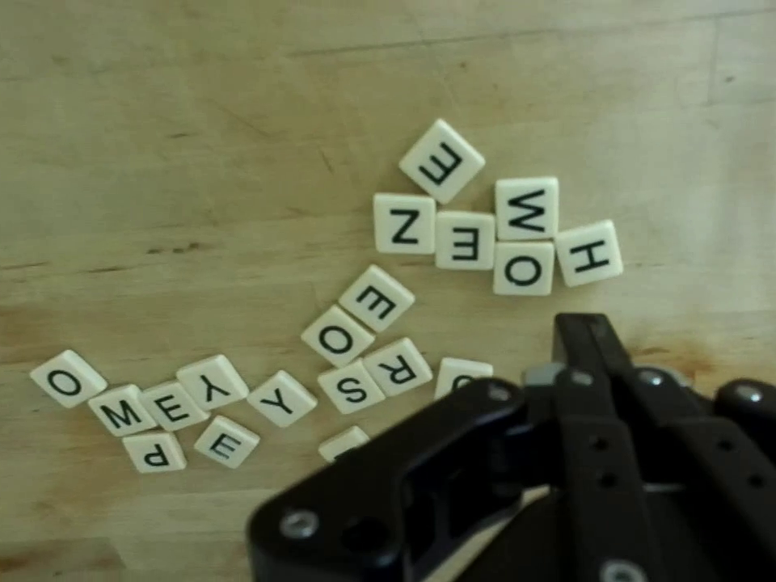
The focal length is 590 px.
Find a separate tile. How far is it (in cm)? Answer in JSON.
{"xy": [378, 297], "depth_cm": 19.4}
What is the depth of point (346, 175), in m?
0.178
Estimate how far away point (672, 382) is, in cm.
12.7
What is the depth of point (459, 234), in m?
0.183
